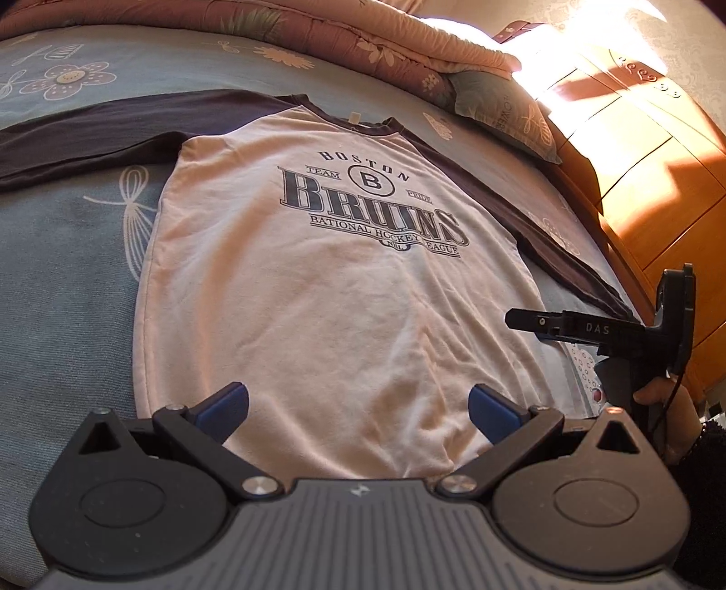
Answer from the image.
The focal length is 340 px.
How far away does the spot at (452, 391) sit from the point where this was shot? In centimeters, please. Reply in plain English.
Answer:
Measured from the camera, the spot at (452, 391) is 24.6 centimeters away.
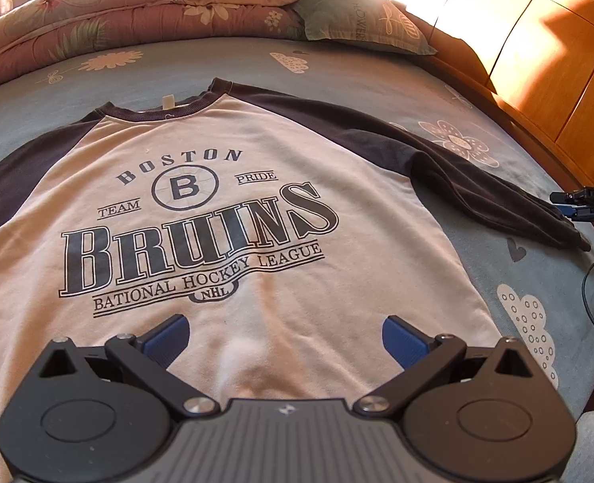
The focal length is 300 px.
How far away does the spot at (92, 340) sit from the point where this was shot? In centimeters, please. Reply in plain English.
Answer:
Measured from the camera, the spot at (92, 340) is 14.8 centimeters away.
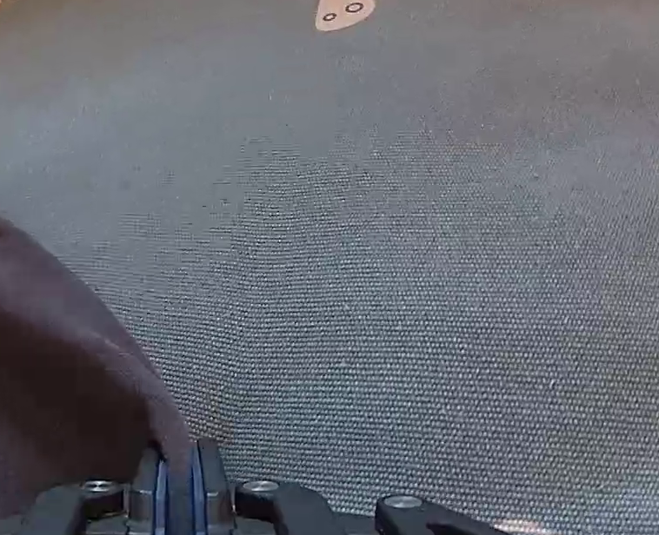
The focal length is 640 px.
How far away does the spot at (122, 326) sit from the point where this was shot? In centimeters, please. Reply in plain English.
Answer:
Measured from the camera, the spot at (122, 326) is 16.9 centimeters away.
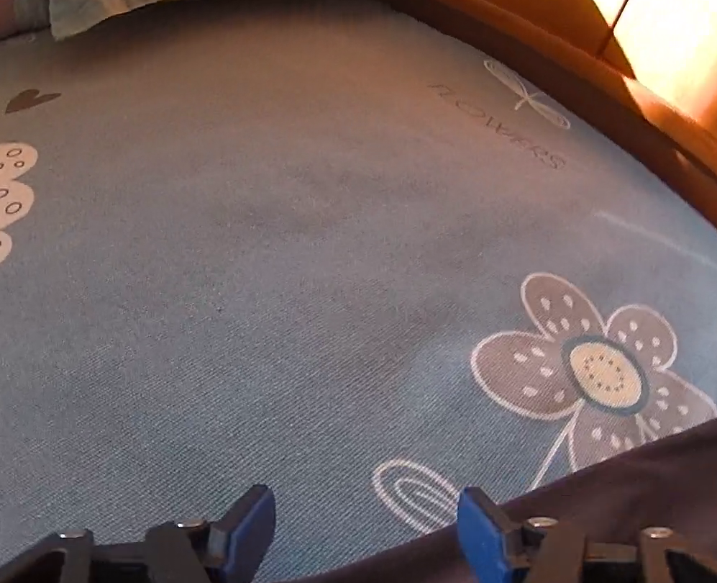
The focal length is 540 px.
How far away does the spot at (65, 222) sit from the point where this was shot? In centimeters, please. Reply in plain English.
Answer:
Measured from the camera, the spot at (65, 222) is 24.2 centimeters away.
